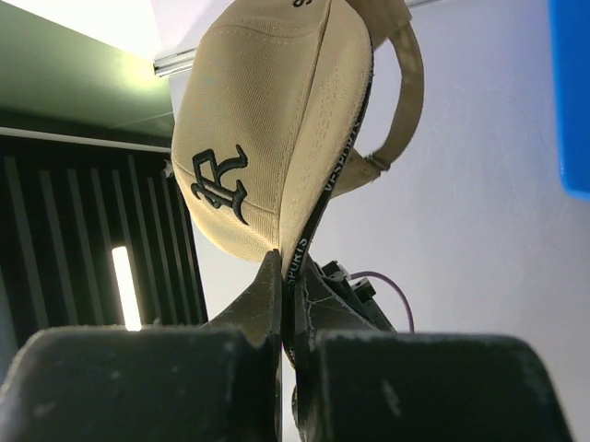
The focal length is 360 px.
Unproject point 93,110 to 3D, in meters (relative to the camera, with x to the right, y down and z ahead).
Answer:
(-0.909, -0.507, 1.612)

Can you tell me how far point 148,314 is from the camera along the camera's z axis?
2234 mm

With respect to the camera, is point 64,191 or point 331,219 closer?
point 331,219

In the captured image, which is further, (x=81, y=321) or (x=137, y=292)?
(x=137, y=292)

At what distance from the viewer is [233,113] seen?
170 mm

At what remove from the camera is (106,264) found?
1.979 m

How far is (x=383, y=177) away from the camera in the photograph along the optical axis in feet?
2.528

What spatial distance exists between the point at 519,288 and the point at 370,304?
0.581 meters

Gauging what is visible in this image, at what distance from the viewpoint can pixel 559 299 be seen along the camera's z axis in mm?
701

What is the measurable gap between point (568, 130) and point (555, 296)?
32.0 cm

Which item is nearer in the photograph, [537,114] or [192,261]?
[537,114]

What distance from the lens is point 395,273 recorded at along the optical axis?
790 mm

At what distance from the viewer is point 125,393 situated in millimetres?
31

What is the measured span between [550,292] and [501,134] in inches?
12.81

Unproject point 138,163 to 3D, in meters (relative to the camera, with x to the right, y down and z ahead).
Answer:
(-1.017, -0.384, 2.335)

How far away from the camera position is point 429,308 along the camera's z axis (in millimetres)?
779

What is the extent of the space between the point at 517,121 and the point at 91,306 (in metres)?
1.987
